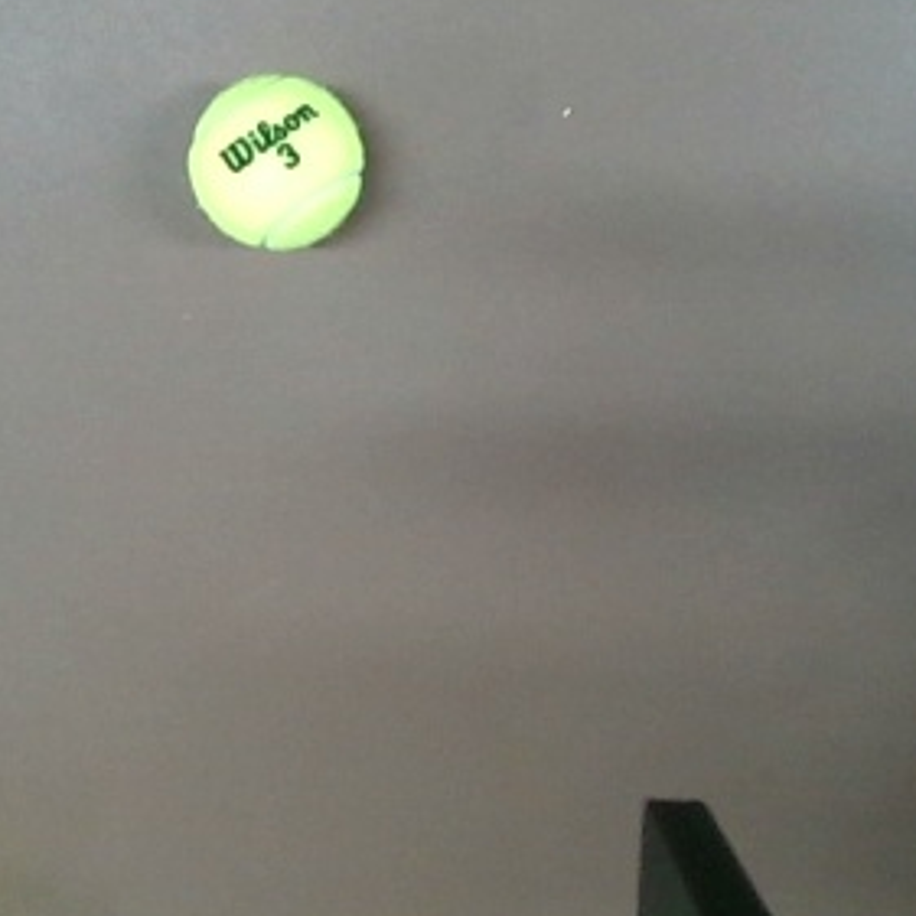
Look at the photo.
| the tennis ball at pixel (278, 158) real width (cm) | 6.7 |
